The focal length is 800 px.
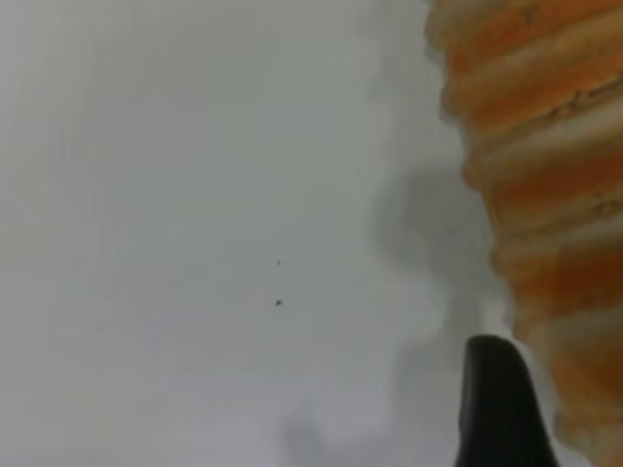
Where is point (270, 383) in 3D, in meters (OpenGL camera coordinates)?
(-0.011, -0.039, -0.208)

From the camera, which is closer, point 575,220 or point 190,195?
point 575,220

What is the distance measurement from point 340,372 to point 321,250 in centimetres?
3.1

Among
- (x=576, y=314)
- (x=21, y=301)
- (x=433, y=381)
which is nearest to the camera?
(x=576, y=314)

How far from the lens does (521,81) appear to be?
5.93 inches

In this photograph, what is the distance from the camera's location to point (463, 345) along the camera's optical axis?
7.69 inches

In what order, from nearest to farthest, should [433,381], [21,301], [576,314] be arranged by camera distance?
1. [576,314]
2. [433,381]
3. [21,301]

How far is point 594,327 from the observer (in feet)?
0.467

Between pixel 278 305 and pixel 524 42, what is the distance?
94mm

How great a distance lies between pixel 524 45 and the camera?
0.492 feet

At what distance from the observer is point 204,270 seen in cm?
21.4

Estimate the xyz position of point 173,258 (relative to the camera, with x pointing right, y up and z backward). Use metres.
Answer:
(-0.037, -0.007, -0.216)

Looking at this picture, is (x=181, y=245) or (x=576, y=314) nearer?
(x=576, y=314)

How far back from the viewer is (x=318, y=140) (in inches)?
8.12

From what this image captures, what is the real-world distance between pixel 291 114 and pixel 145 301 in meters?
0.064

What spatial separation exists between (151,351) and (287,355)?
38 mm

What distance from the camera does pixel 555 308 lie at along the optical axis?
5.84 inches

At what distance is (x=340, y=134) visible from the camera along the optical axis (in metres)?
0.205

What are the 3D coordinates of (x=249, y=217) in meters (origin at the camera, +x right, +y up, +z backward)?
(-0.016, 0.004, -0.211)

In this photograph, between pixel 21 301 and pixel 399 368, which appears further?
pixel 21 301

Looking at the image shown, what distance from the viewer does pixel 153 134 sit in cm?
21.9

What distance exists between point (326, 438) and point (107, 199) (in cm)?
8.7

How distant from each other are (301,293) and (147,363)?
0.047 m
